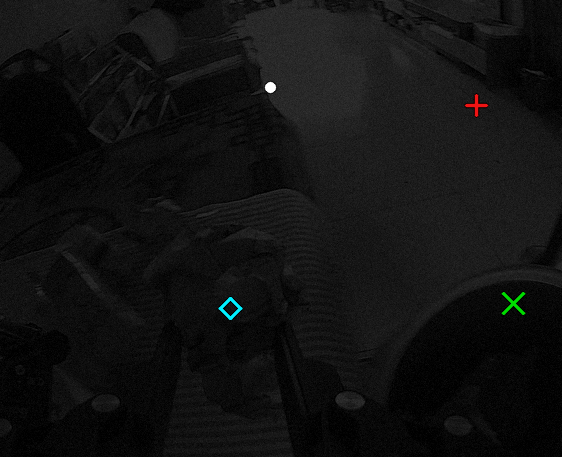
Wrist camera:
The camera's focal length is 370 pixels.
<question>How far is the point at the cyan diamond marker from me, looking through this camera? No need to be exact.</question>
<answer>11cm</answer>
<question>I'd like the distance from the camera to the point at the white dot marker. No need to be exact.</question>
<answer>269cm</answer>
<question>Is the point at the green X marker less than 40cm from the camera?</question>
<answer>yes</answer>
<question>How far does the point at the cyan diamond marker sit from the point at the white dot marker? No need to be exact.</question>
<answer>281cm</answer>
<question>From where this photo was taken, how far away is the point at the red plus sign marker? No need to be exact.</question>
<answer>191cm</answer>
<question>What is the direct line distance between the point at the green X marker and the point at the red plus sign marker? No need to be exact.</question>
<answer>209cm</answer>
